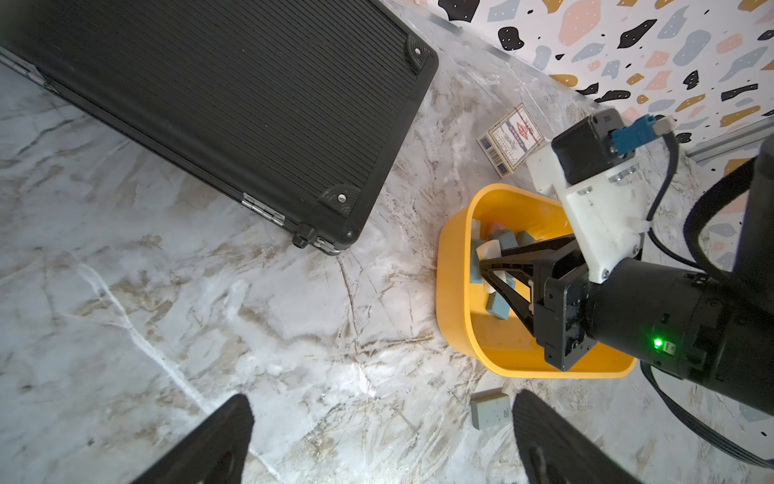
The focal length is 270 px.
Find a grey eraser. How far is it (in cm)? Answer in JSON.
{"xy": [490, 414], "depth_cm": 28.2}
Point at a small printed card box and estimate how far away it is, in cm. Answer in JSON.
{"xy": [510, 141], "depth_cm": 34.3}
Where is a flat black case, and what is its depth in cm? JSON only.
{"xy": [218, 96], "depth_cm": 18.0}
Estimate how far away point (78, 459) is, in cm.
17.0
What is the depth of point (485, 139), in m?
0.335
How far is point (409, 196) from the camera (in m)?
0.294
